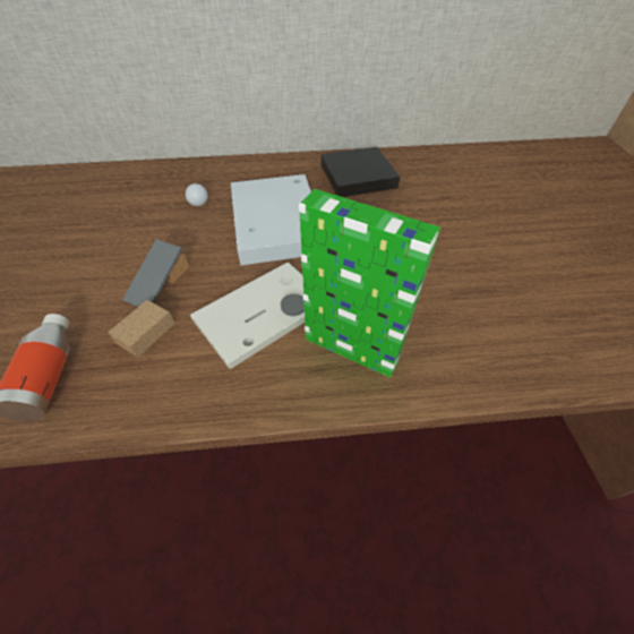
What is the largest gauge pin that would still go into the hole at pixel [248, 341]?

16 mm.

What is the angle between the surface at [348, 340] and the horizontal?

90°.

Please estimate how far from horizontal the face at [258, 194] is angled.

0°.

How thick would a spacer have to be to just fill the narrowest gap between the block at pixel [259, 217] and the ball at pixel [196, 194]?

51 mm.

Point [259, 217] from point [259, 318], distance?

225 mm.

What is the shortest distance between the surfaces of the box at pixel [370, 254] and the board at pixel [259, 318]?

16 mm.

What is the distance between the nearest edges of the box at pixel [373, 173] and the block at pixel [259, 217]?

58 mm.

